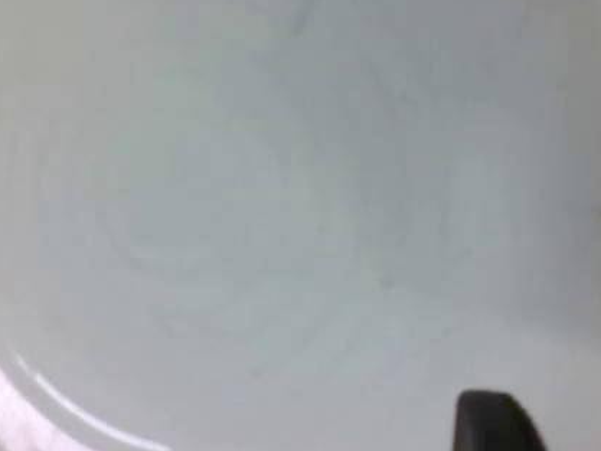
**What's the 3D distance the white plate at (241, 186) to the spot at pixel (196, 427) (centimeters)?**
Roughly 5.4 cm

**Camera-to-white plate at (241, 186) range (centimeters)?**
Roughly 18.0 cm

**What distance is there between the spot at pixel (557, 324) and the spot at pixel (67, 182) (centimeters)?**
Roughly 10.8 cm

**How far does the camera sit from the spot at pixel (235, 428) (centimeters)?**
Roughly 18.7 cm

